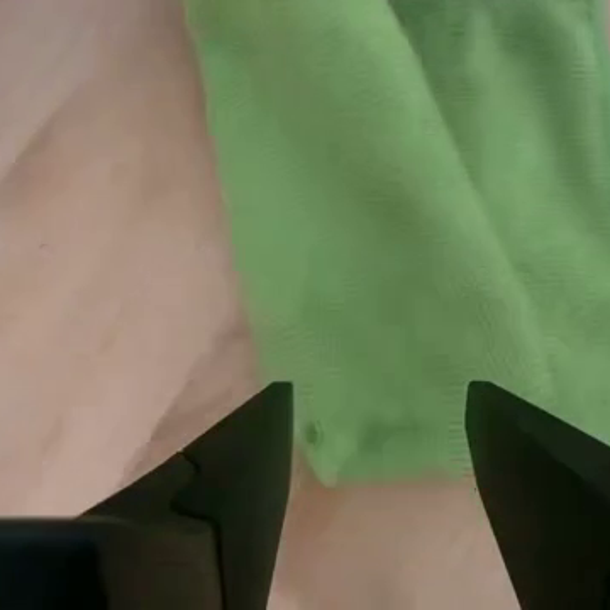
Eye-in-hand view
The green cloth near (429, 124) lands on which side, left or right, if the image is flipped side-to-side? left
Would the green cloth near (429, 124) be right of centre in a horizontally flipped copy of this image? no
